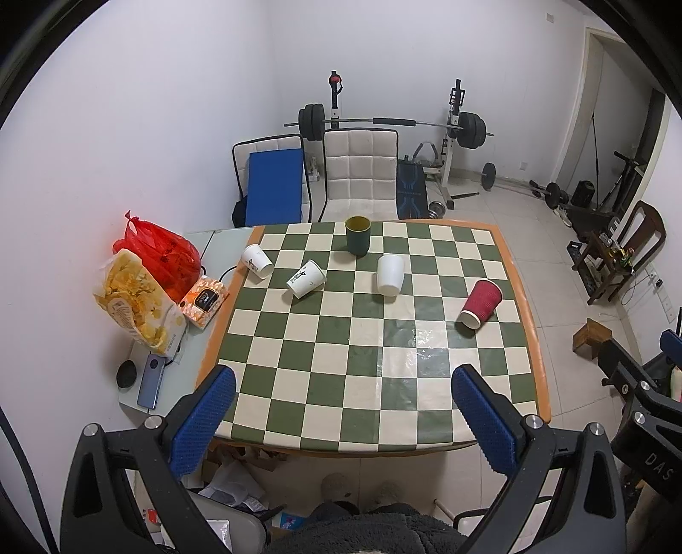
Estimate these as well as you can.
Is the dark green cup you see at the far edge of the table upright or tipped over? The dark green cup is standing upright.
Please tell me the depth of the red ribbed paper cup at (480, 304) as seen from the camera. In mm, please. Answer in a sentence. I'd estimate 571mm.
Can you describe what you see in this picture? I see a checkered table with several cups on it, a side table with bags and a phone to the left, and chairs and weightlifting equipment in the white-walled room behind.
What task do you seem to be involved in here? I seem to be handling or tidying the cups scattered on the table, though none is being gripped yet.
